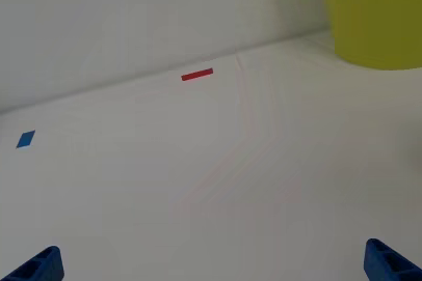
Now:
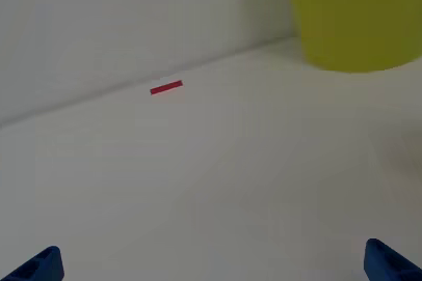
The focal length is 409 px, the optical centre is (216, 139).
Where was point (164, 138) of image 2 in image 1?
[193, 124]
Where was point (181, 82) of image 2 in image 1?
[212, 70]
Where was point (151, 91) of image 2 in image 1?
[182, 78]
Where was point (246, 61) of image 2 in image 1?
[277, 53]
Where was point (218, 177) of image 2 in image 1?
[243, 166]
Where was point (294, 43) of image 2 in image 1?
[326, 36]
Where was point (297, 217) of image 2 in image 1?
[315, 208]
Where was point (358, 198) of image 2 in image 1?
[375, 194]
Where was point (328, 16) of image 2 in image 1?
[361, 12]
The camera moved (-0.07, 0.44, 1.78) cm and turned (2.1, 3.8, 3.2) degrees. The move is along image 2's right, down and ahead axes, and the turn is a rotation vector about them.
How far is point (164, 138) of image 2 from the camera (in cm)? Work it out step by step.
In image 1: (193, 124)
Lens distortion: small
Corrected for the turn = (193, 124) rotated by (-2.1, -3.8, -3.2) degrees = (165, 141)
Disparity in y = 141 - 138 = 3 px, too small to triangulate
Depth by eye ~ 46.2 cm
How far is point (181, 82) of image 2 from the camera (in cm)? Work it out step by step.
In image 1: (212, 70)
Lens distortion: small
Corrected for the turn = (212, 70) rotated by (-2.1, -3.8, -3.2) degrees = (181, 86)
Disparity in y = 86 - 82 = 4 px, too small to triangulate
Depth by eye ~ 57.6 cm
